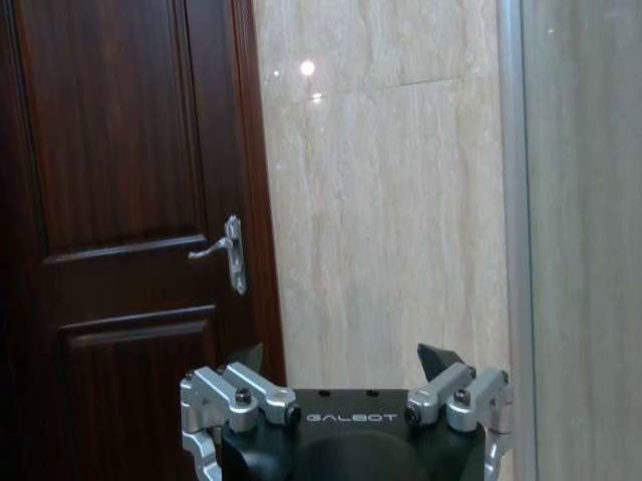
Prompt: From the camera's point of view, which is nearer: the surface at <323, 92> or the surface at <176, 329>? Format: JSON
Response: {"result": "surface at <323, 92>"}

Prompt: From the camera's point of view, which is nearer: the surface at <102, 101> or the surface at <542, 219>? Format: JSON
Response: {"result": "surface at <542, 219>"}

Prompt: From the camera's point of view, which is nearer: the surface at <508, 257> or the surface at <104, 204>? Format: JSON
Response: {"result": "surface at <508, 257>"}

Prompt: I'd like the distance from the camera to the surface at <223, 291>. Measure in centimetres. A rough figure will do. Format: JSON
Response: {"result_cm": 87}

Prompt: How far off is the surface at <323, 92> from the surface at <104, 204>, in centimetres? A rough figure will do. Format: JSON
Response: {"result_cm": 62}

